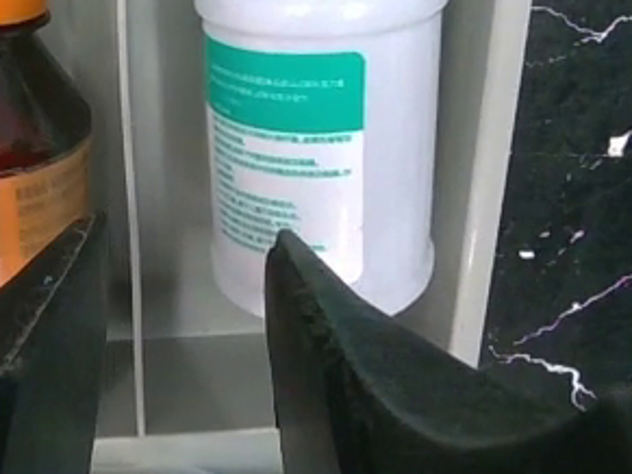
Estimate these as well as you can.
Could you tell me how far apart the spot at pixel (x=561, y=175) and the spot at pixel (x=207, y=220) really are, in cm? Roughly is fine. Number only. 9
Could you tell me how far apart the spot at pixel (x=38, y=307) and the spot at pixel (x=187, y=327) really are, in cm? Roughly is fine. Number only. 11
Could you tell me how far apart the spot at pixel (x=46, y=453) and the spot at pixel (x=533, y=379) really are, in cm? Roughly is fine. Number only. 18
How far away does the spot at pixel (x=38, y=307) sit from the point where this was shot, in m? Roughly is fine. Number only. 0.10
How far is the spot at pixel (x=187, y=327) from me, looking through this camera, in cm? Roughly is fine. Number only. 21
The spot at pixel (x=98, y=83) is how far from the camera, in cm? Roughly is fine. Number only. 18
